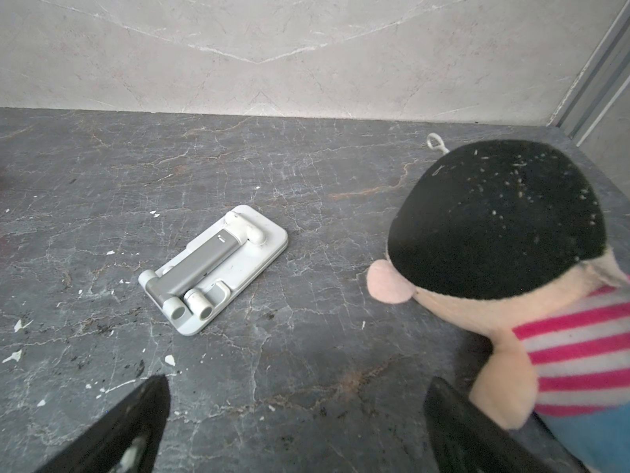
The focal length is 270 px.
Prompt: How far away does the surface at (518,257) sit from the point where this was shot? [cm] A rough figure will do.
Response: 14 cm

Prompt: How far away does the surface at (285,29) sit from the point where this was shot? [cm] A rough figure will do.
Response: 35 cm

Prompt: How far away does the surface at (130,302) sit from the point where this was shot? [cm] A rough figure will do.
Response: 20 cm

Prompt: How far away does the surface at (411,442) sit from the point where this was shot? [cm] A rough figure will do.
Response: 15 cm

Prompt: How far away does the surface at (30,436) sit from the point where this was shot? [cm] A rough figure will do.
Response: 14 cm

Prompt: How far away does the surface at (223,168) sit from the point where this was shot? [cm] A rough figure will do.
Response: 30 cm

